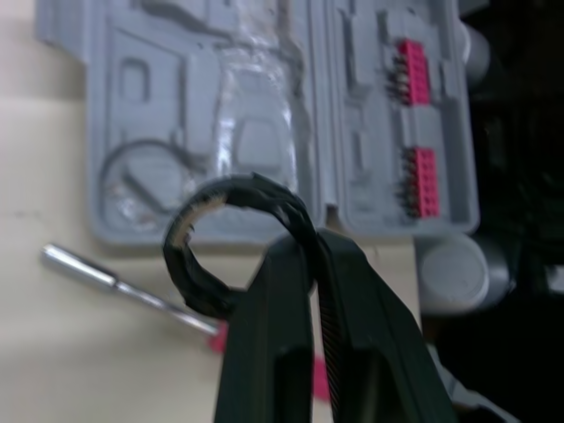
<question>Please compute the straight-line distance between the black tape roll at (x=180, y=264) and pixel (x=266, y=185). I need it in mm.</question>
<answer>30 millimeters.</answer>
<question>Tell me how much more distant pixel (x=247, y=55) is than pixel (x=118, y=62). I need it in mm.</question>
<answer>25 millimeters.</answer>
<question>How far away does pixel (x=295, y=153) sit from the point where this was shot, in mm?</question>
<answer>192 millimeters.</answer>
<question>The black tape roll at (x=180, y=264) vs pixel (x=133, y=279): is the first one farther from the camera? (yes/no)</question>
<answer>No.</answer>
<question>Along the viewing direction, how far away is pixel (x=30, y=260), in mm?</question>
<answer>150 millimeters.</answer>
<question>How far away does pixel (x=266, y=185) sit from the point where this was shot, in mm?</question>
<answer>88 millimeters.</answer>
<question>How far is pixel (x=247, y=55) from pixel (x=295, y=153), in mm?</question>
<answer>59 millimeters.</answer>
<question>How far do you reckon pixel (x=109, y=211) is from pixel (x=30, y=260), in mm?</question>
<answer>39 millimeters.</answer>
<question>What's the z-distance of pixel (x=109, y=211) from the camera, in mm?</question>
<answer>159 millimeters.</answer>
